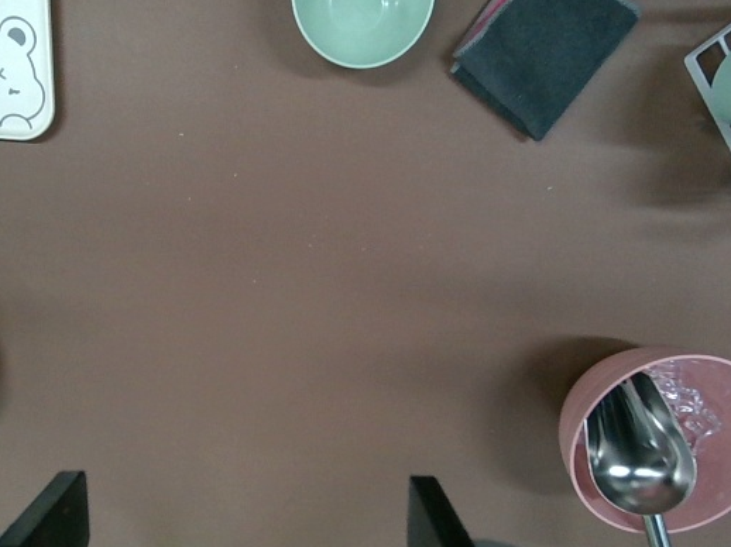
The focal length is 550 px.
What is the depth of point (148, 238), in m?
0.57
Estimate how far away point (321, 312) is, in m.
0.59
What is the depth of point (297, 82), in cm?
52.3
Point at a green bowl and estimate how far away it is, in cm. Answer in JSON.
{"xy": [361, 2], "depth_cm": 49.3}
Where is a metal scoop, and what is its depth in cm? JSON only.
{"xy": [641, 457], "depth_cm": 54.3}
